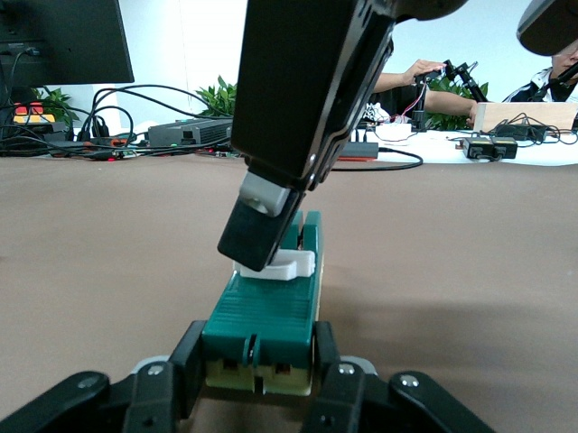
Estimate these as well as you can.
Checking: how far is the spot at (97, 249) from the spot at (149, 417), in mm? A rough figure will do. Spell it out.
two hundred forty millimetres
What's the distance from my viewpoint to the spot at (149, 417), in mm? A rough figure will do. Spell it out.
eighty-seven millimetres
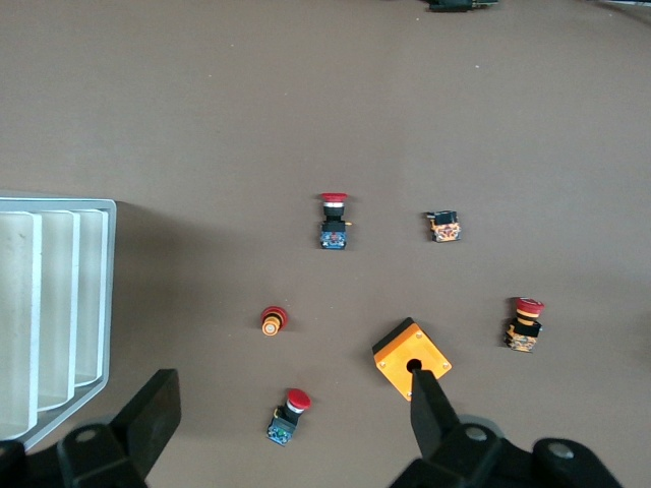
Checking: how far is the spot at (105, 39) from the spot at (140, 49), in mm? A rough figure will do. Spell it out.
fifty-one millimetres
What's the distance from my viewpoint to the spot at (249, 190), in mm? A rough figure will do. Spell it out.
five hundred seventy millimetres
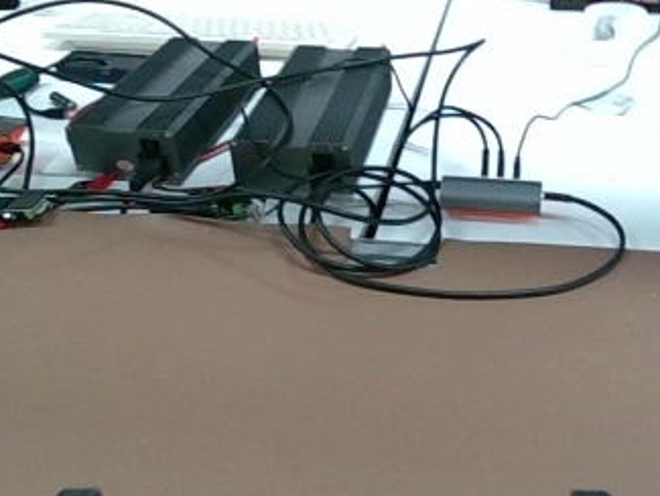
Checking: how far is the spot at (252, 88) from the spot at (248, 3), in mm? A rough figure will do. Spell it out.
four hundred twenty-four millimetres
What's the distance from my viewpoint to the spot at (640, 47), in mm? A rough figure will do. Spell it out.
one thousand thirty-three millimetres
